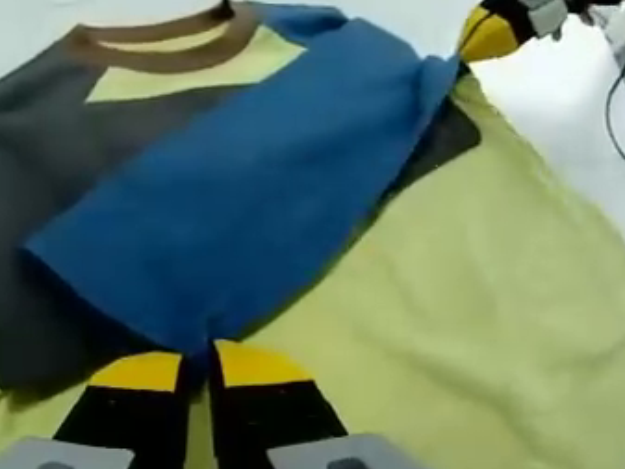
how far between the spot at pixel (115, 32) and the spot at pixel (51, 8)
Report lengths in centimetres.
10.4 cm
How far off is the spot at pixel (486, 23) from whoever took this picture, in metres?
0.244 m
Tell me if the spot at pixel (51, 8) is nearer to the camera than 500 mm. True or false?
true
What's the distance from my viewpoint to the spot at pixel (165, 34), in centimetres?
22.7 cm
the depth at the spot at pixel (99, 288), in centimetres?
11.1 cm
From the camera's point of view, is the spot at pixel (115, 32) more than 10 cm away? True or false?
true
